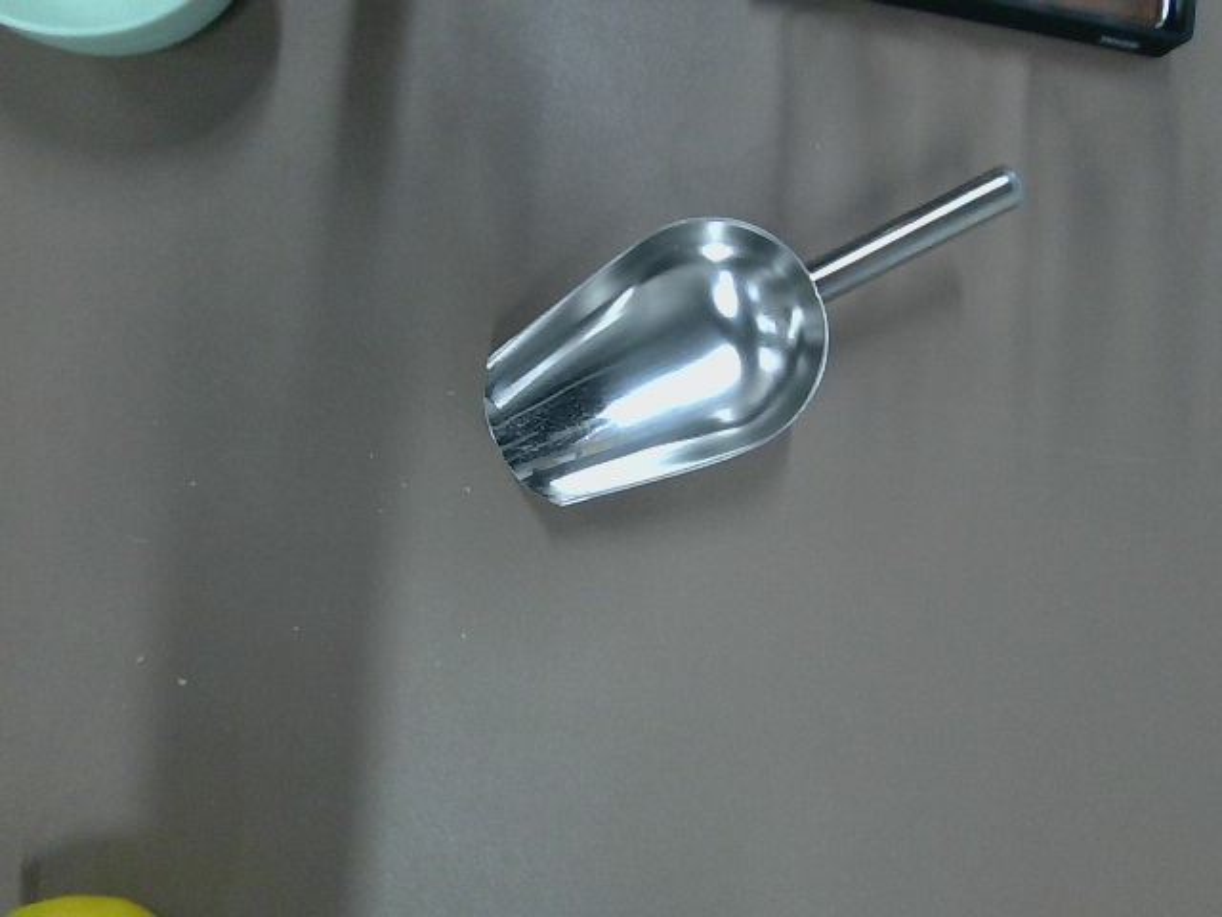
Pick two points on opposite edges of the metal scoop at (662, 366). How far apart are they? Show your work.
Real size: about 21.6 cm
Opposite edges: (506, 462), (943, 195)
Size in pixels = sqrt((943 - 506)^2 + (462 - 195)^2) = 512 px
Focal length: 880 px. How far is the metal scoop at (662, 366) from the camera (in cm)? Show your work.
Depth = focal length * real size / size in pixels = 880 * 21.6 / 512 = 37.1 cm
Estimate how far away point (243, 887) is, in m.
0.372
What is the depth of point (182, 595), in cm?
37.4
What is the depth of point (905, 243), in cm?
36.9
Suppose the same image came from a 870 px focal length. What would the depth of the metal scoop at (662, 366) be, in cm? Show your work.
Depth = focal length * real size / size in pixels = 870 * 21.6 / 512 = 36.7 cm
